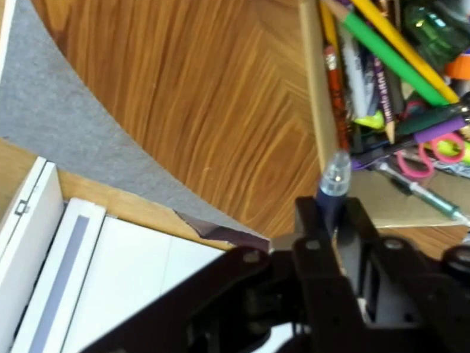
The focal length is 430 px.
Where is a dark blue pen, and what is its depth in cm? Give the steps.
Position in the image: (335, 177)
Opposite edges: (318, 186), (346, 195)
Size in pixels = √((346 − 318)² + (195 − 186)²) = 29 px
Physical size ≈ 1.0 cm
Depth = focal length × physical size / size in pixels = 430 × 1.0 / 29 = 14.8 cm
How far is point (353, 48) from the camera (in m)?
0.282
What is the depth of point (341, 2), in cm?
24.8
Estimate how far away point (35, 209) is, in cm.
179.3
